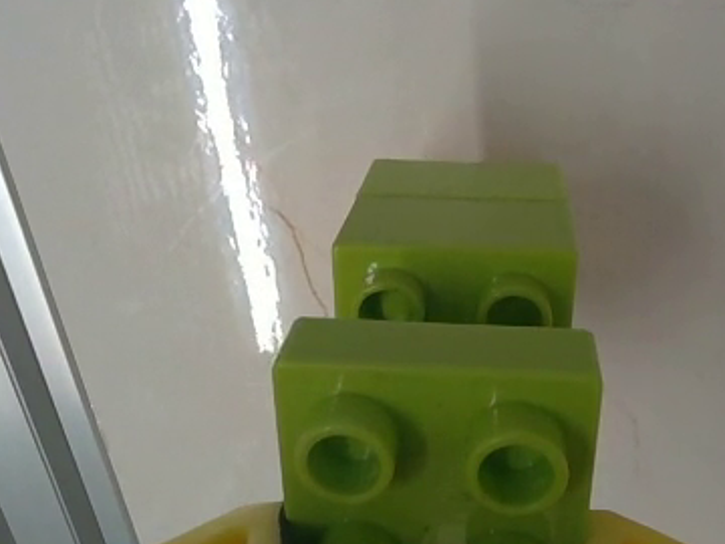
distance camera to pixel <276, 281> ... 196 mm
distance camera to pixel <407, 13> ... 163 mm
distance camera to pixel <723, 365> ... 186 mm
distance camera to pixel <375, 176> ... 131 mm
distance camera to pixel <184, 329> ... 207 mm
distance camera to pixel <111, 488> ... 238 mm
